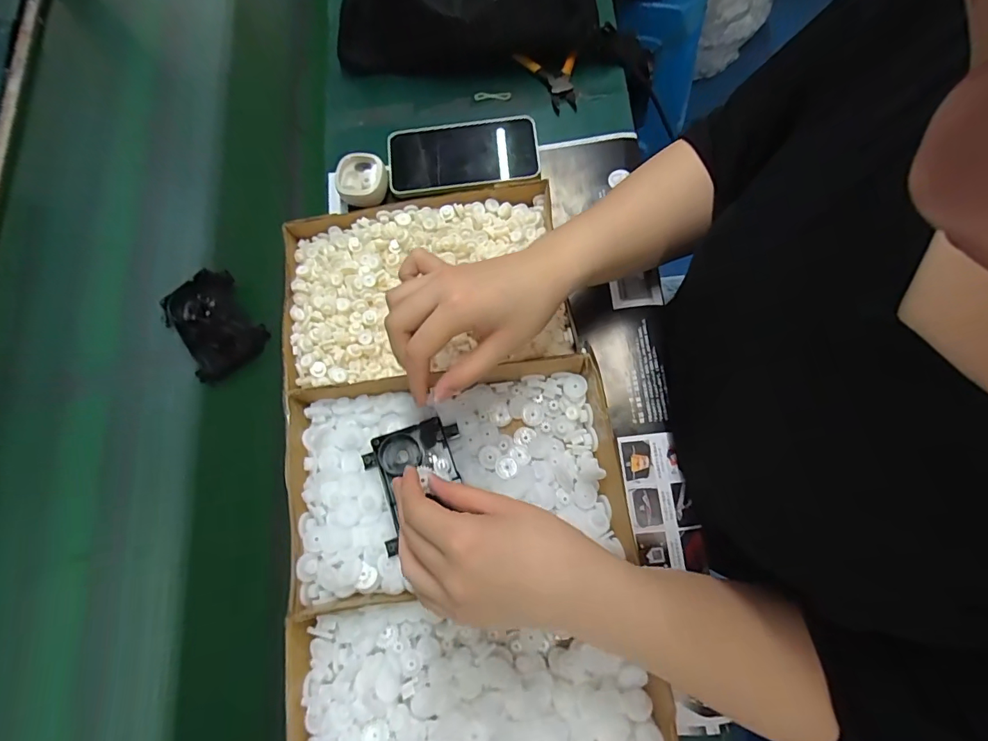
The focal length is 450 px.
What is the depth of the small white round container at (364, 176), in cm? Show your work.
Edges: (361, 152), (361, 207)
Real size ≈ 5.9 cm
Size in the image = 207 − 152 = 55 px
Distance from the camera = focal length × real size ÷ size in the image = 450 × 5.9 ÷ 55 = 48.3 cm
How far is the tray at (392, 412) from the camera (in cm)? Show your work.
Edges: (289, 507), (616, 450)
Real size ≈ 27.5 cm
Size in the image = √((616 − 289)² + (507 − 450)²) = 332 px
Distance from the camera = focal length × real size ÷ size in the image = 450 × 27.5 ÷ 332 = 37.3 cm
